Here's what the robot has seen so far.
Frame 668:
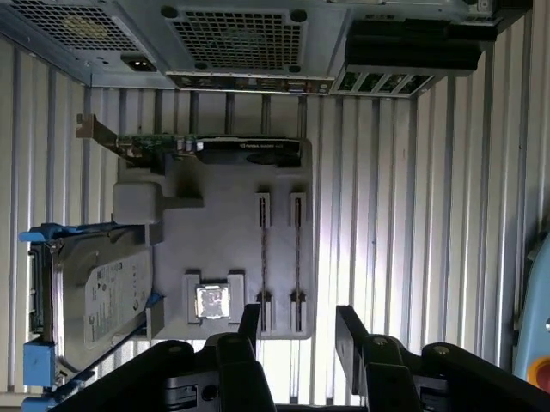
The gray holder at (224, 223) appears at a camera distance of 36.1 cm.
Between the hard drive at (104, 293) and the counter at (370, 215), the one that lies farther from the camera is the counter.
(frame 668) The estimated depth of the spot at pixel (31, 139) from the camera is 36.6 cm.
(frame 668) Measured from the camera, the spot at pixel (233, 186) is 36.0 cm away.
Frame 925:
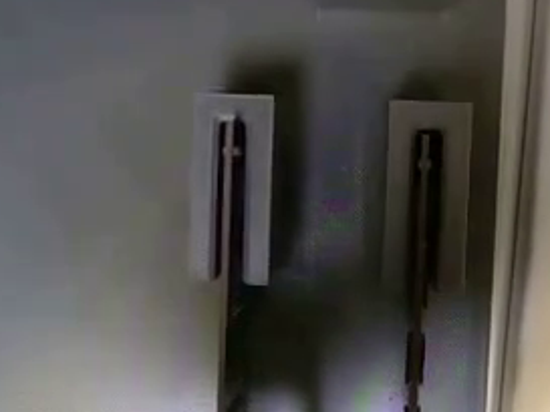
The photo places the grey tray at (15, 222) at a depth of 17.4 cm.
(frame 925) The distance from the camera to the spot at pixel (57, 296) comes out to 17.4 cm.
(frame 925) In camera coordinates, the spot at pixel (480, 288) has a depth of 16.6 cm.
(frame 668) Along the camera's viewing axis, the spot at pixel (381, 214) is 36.4 cm out.
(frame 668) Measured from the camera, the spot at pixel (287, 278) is 36.2 cm away.
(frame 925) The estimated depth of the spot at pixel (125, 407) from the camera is 17.4 cm.
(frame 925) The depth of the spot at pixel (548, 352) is 16.8 cm.
